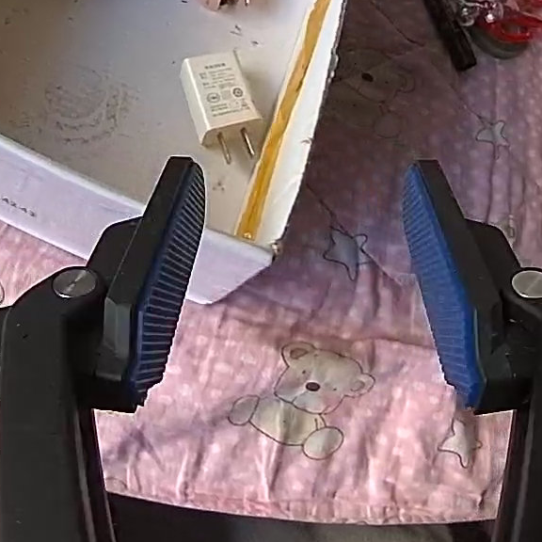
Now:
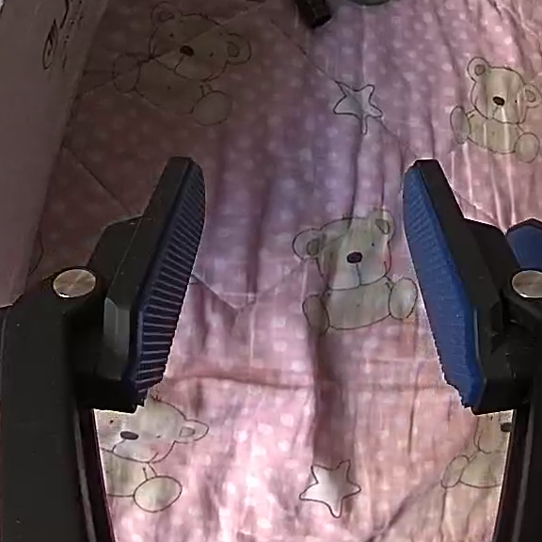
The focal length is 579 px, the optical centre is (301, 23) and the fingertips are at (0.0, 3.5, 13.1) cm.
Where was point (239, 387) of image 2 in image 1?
[405, 347]
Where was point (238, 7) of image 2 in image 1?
[405, 47]
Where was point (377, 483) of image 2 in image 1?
[495, 440]
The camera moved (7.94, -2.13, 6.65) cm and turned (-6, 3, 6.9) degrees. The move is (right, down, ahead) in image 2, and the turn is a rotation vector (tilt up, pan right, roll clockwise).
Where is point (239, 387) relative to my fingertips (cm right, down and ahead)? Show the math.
Match in image 1: (405, 347)
Lens distortion: too large to triangulate
Depth by eye ≈ 20.0 cm
Right of the camera ≈ -2.5 cm
Down from the camera ≈ 14.7 cm
Offset = (right, down, depth) − fingertips = (-2.5, 14.7, 20.0) − (0.0, 3.5, 13.1) = (-2.5, 11.2, 6.9) cm
Would closing now pinch that exact spot? no
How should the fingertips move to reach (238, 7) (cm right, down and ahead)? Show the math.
Match in image 1: (405, 47)
Lens distortion: small
Without the rotation = (405, 47) rotated by (6, -3, -6.9) degrees = (373, -24)
Disparity in x = 373 − 238 = 135 px
Pixels from centre = 373 − 301 = 72 px
Depth = (focal length × move right − pixels from centre × move ahead) / disparity = (579 × 7.94 − 72 × 6.65) / 135 = (4597.26 − 478.8) / 135 = 4118.46 / 135 = 30.5 cm
Right of the camera = (x − centre x) × depth / focal length = (238 − 301) × 30.5 / 579 = -3.3 cm
Down from the camera = (y − centre y) × depth / focal length = (7 − 23) × 30.5 / 579 = -0.8 cm
Offset = (right, down, depth) − fingertips = (-3.3, -0.8, 30.5) − (0.0, 3.5, 13.1) = (-3.3, -4.3, 17.4) cm
Would closing now pinch that exact spot? no
